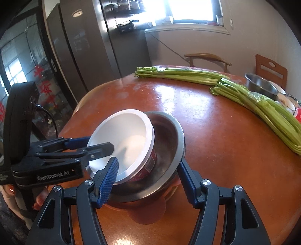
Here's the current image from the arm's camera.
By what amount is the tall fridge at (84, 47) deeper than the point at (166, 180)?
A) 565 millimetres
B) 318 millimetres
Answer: A
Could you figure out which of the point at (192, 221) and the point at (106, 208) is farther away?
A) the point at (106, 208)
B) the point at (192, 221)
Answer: A
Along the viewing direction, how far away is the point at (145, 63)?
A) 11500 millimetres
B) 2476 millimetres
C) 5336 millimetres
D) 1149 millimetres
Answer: D
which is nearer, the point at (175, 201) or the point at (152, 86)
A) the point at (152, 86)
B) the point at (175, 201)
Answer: B
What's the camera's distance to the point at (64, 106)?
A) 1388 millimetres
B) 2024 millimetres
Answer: A
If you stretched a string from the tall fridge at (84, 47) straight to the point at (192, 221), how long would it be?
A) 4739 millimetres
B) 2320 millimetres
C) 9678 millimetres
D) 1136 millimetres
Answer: D
